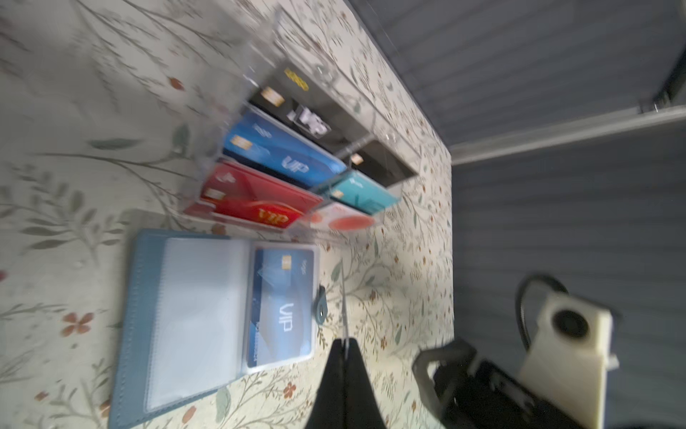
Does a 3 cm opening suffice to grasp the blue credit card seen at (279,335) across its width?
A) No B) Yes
A
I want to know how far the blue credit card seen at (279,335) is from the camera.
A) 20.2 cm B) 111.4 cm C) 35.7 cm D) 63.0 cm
A
